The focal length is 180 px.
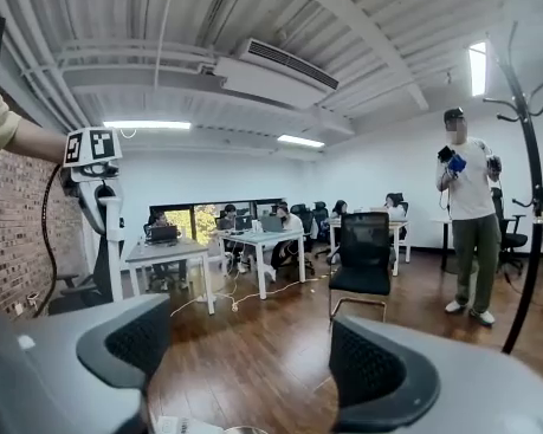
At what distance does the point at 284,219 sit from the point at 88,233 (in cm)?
363.8

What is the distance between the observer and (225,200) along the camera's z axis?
4004 millimetres

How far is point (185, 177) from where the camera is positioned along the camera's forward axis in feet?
11.30

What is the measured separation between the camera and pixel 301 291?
2.20 metres

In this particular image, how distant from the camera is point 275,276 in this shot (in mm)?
2564

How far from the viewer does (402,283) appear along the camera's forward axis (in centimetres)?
199.9

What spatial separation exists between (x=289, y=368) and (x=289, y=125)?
13.448ft

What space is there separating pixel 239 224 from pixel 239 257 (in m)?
0.81

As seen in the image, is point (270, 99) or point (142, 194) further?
point (142, 194)

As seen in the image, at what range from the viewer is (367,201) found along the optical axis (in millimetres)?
3834

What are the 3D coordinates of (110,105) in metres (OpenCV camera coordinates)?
(-2.423, -1.737, 1.821)

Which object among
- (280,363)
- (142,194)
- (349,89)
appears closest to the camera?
(280,363)

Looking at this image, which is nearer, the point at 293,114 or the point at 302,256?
the point at 302,256

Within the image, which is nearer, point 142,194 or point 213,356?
point 213,356

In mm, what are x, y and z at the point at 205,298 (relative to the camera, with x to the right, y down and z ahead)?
(-805, 1027, 2019)

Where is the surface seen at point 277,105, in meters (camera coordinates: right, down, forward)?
(0.122, -1.691, 2.474)

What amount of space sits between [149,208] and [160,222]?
113.8cm

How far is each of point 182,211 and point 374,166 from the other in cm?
431.6

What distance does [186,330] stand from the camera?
55.63 inches

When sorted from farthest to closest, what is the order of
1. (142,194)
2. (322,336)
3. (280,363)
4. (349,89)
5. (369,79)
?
(142,194) > (349,89) > (369,79) > (322,336) > (280,363)

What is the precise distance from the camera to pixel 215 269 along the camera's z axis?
3.27m

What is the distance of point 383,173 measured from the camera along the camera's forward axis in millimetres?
3450

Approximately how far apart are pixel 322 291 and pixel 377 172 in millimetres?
2859
